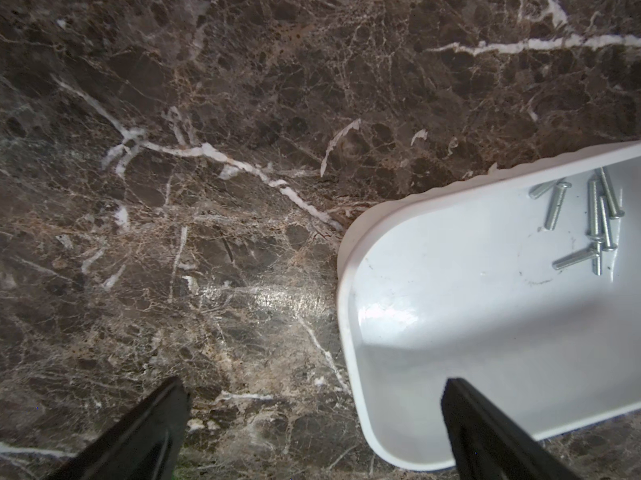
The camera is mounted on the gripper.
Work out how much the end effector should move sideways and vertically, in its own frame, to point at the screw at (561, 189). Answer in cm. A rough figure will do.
Right: 18 centimeters, then up: 3 centimeters.

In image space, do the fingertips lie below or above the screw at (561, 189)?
Below.

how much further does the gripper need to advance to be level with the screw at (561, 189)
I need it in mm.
130 millimeters.

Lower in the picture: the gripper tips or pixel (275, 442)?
Pixel (275, 442).

